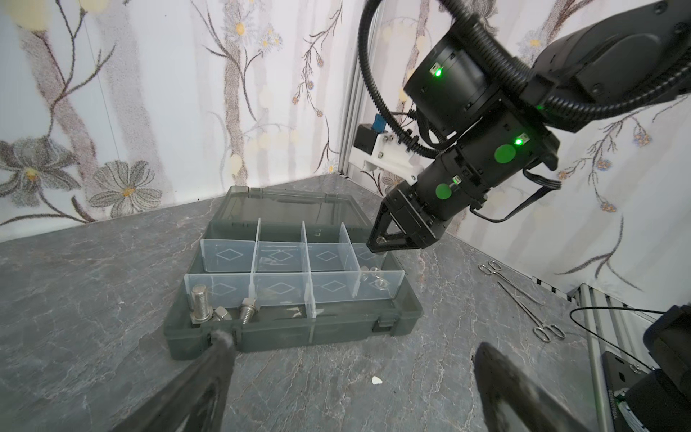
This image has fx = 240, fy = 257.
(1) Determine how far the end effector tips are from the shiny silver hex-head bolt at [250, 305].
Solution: 0.244 metres
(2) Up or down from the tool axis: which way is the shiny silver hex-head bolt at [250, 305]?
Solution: down
